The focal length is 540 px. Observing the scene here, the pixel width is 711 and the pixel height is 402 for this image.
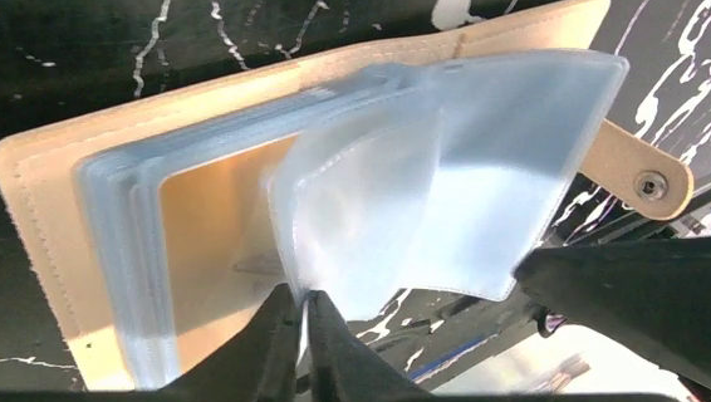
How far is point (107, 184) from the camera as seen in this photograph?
92 millimetres

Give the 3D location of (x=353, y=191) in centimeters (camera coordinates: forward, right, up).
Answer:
(13.1, -0.1, 0.2)

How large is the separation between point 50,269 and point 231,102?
0.049 m

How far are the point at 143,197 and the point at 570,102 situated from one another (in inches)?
4.40

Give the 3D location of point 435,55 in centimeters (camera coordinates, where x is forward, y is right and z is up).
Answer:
(13.1, 1.8, 3.4)

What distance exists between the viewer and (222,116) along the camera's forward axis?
103 mm

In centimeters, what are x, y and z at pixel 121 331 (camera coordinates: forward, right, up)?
(12.5, -5.7, -3.1)

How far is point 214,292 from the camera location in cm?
13.2

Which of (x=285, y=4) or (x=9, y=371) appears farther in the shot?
(x=9, y=371)

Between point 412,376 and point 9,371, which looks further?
point 412,376

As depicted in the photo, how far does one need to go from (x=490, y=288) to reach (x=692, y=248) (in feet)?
0.243

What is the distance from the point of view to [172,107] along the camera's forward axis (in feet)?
0.314

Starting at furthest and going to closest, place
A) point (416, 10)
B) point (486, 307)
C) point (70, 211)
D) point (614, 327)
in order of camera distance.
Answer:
point (486, 307) > point (614, 327) > point (416, 10) > point (70, 211)

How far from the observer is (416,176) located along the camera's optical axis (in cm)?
14.2

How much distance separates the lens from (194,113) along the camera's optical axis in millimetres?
99

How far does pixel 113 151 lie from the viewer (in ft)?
0.302

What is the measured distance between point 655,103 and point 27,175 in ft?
0.823

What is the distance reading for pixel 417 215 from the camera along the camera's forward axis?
6.07 inches

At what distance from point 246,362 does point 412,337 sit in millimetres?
228

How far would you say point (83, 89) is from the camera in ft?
0.292

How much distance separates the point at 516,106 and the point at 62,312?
12.2cm

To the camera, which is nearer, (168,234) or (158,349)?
(168,234)

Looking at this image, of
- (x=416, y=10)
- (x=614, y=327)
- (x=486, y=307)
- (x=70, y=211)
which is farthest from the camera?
(x=486, y=307)
